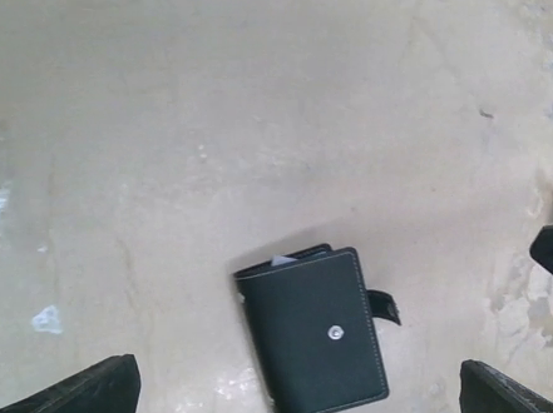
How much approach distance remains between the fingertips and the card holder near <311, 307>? 13.6 centimeters
